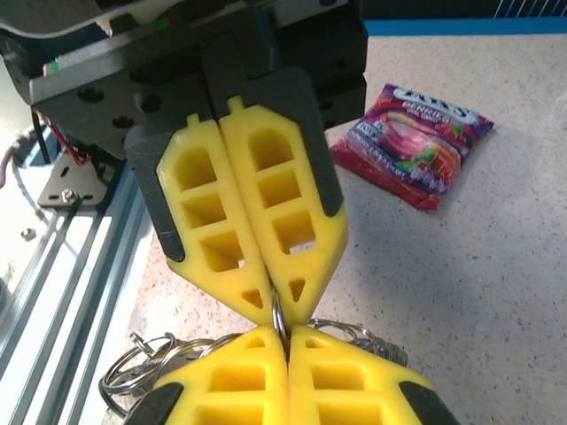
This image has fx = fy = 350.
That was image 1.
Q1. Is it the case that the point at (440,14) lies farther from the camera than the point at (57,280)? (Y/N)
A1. Y

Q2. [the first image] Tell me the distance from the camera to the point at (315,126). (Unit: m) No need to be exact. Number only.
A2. 0.09

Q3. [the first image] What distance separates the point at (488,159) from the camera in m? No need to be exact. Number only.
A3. 0.38

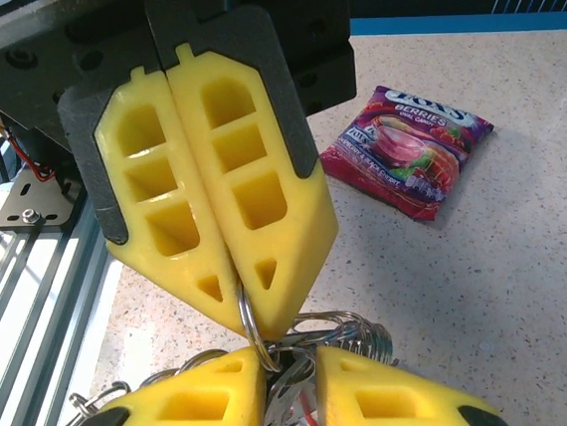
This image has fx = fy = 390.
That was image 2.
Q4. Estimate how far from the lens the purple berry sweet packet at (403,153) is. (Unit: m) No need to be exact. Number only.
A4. 0.37

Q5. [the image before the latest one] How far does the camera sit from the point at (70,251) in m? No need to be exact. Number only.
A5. 0.32

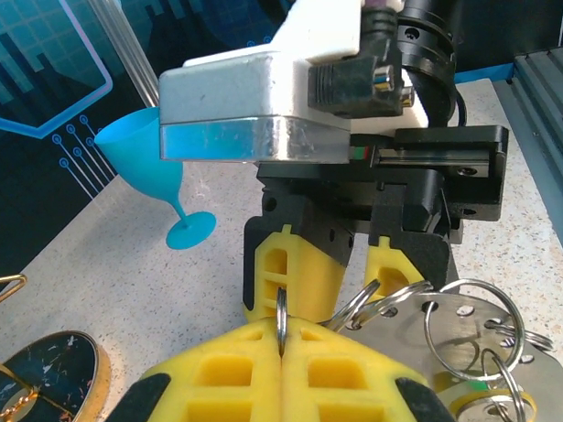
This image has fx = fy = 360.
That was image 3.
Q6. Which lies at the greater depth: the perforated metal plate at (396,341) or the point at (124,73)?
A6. point at (124,73)

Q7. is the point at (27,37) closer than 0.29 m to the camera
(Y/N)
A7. N

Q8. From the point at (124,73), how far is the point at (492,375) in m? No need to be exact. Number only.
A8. 0.86

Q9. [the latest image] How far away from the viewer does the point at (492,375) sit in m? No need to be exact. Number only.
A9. 0.11

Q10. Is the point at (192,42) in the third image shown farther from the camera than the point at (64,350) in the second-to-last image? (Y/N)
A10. Y

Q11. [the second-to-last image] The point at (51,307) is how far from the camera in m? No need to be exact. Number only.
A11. 0.30

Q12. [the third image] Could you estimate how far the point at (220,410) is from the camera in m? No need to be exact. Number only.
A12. 0.06

